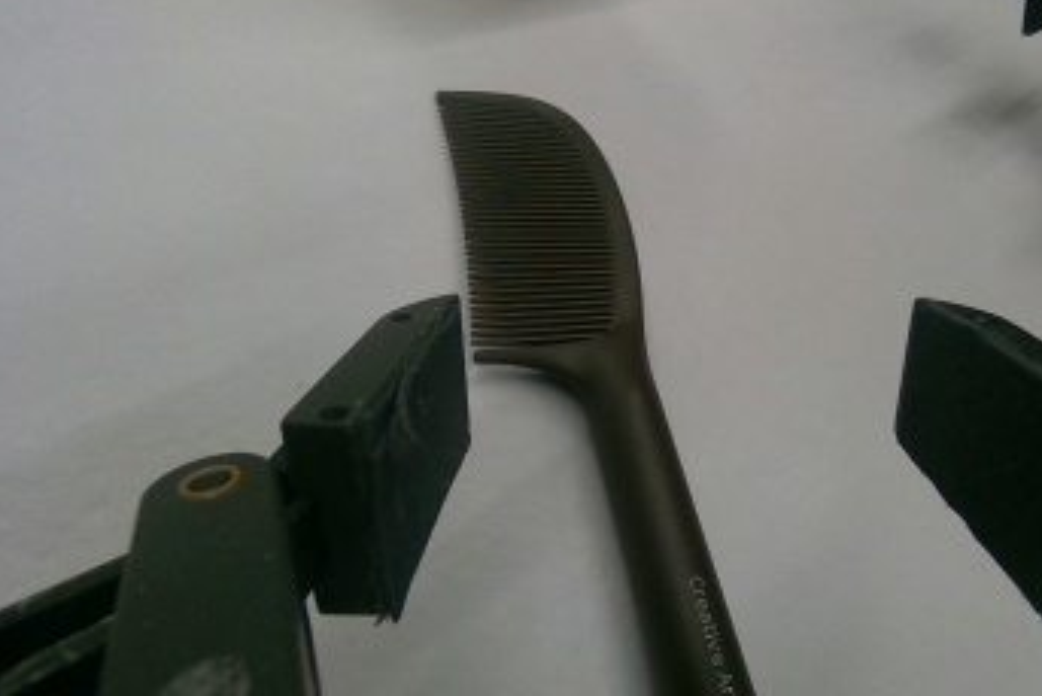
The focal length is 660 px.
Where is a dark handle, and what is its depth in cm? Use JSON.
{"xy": [700, 667], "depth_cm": 13.5}
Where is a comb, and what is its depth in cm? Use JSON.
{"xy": [557, 299], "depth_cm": 18.3}
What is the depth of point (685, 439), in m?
0.181
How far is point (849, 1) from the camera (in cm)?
37.9
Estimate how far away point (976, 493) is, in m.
0.086
